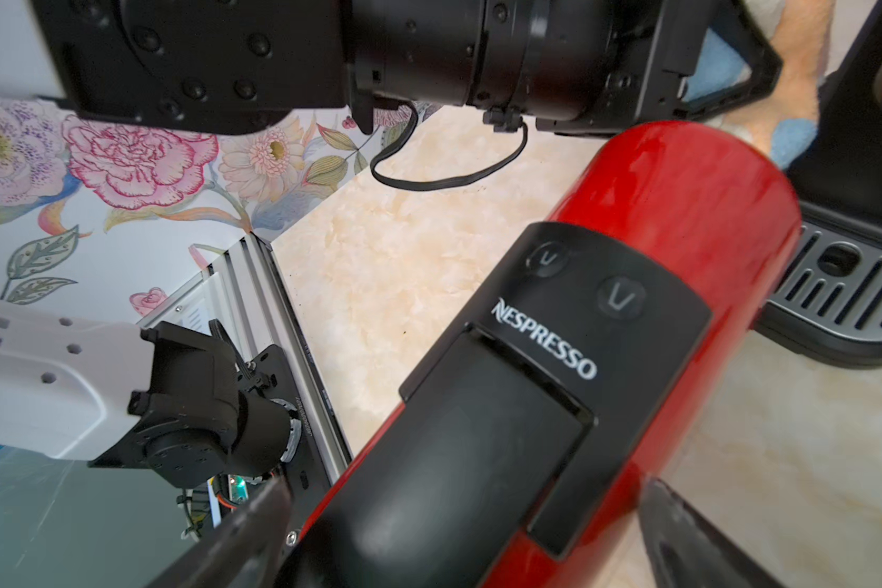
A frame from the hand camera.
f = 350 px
How far is it from the fingertips to the red machine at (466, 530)? Use mm. Just the number.
Answer:
13
